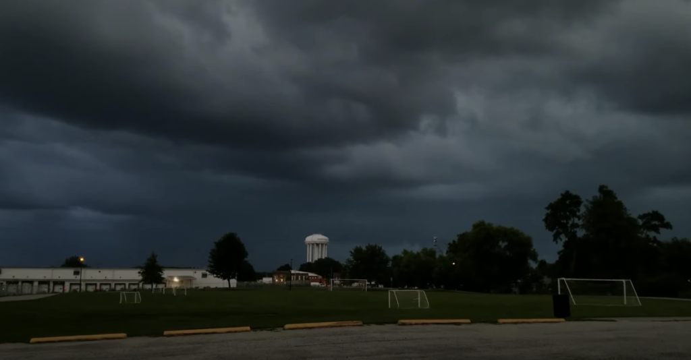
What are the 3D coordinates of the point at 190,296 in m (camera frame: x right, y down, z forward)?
(-17.46, 13.12, 67.12)

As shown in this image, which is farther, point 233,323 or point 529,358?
point 233,323

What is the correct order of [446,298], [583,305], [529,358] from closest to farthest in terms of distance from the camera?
[529,358] < [583,305] < [446,298]

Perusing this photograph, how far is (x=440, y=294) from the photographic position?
66000mm

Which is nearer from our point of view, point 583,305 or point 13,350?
point 13,350

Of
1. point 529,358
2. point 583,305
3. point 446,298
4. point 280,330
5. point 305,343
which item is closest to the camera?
point 529,358

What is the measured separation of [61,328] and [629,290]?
115 ft

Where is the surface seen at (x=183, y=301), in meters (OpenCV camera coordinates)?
(-13.51, 10.14, 49.59)

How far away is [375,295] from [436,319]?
3859 cm

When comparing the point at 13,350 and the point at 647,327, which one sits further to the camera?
the point at 647,327

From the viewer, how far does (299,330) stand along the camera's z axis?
20797mm

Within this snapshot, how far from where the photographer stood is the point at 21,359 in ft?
47.8

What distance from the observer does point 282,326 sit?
74.1 feet

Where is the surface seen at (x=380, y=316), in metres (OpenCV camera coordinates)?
(1.64, 6.33, 27.59)

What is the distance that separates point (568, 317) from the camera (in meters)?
26.8

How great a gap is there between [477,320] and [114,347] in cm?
1448

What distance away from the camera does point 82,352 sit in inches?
621

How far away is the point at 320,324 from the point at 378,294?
46976mm

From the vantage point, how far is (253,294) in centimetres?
6900

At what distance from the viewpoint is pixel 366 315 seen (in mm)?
28703

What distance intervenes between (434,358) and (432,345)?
2.51m

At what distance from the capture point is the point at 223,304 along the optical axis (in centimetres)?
4288

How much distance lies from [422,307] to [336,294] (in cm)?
3474
